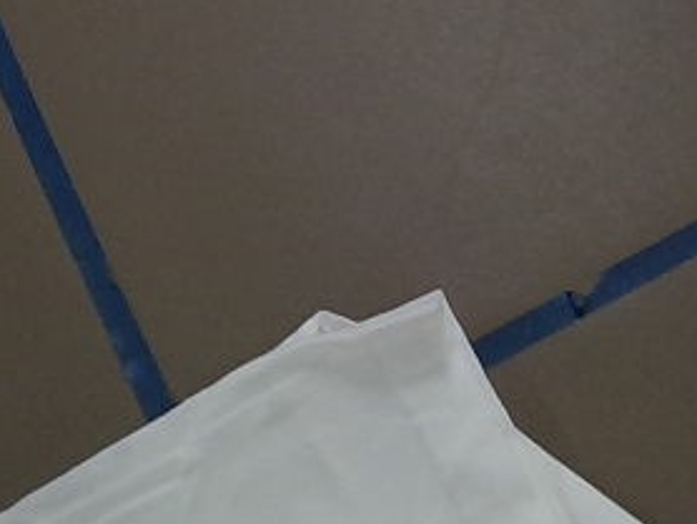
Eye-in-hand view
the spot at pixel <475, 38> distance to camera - 0.393 m
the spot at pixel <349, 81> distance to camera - 0.395 m
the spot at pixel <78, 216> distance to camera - 0.392 m
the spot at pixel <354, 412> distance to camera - 0.338 m
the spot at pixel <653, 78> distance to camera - 0.373 m
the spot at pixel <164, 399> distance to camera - 0.358 m
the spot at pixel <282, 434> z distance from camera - 0.341 m
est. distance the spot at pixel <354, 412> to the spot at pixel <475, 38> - 0.138 m
